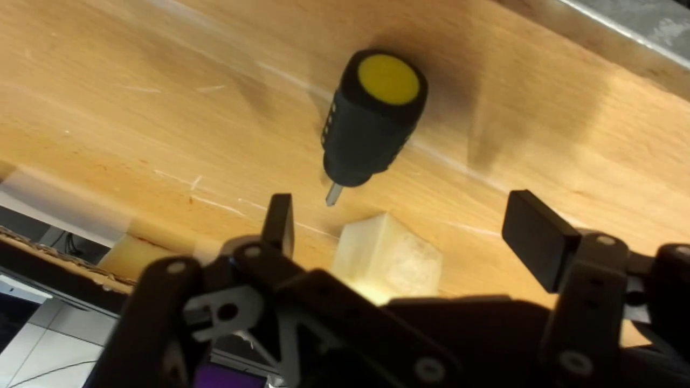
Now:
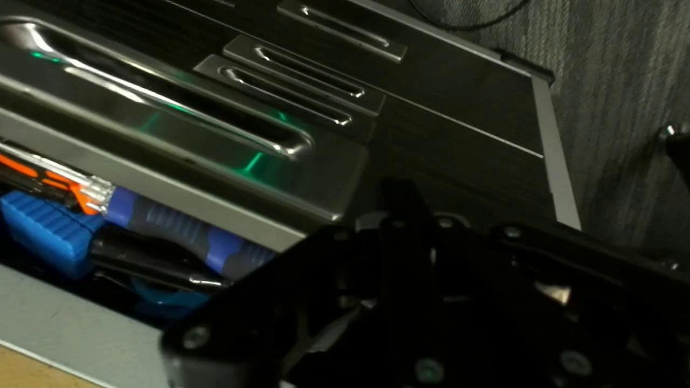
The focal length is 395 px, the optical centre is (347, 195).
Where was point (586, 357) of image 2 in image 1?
on the gripper
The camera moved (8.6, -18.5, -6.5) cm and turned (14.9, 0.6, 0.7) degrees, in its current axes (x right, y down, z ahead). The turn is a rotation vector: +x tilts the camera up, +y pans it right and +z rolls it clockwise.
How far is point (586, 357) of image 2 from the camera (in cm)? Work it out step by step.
In image 1: it moves with the camera, so can't triangulate
Depth by eye ≈ 7.0 cm
